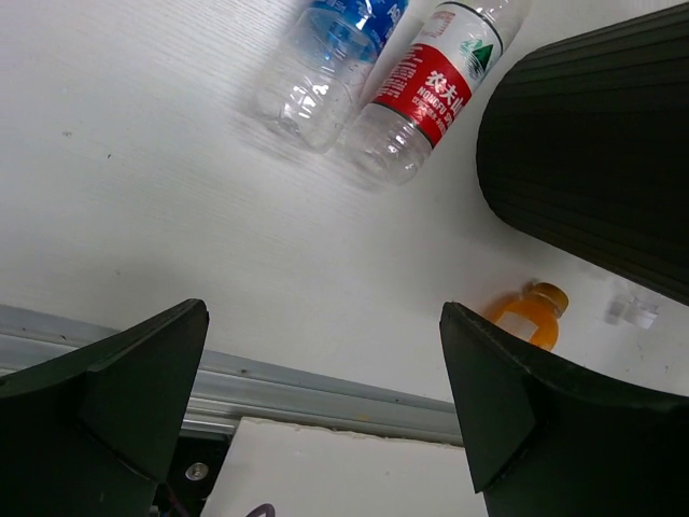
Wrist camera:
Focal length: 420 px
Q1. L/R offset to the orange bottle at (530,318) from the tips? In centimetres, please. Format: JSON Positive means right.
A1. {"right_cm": 20.0}

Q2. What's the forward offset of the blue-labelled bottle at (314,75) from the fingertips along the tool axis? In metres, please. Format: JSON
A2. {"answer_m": 0.235}

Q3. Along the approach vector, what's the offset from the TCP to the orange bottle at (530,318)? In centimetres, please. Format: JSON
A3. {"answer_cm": 14.6}

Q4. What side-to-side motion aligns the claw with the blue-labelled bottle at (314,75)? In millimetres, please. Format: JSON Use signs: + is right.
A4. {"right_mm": -13}

